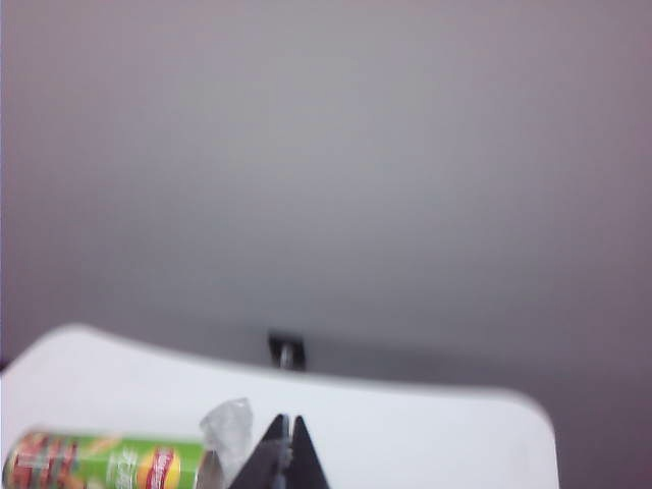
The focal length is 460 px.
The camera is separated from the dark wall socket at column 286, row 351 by 110.4 centimeters.
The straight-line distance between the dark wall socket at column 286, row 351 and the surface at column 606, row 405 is 67.2 centimeters.
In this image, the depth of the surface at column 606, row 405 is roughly 89.6 centimeters.
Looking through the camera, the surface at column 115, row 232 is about 108.8 centimeters away.
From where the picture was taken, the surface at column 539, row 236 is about 75.5 centimeters away.
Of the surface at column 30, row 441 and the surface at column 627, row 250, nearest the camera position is the surface at column 30, row 441.
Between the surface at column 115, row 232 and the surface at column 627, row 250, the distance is 103.1 centimeters.
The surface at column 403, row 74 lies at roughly 68.7 centimeters from the camera.
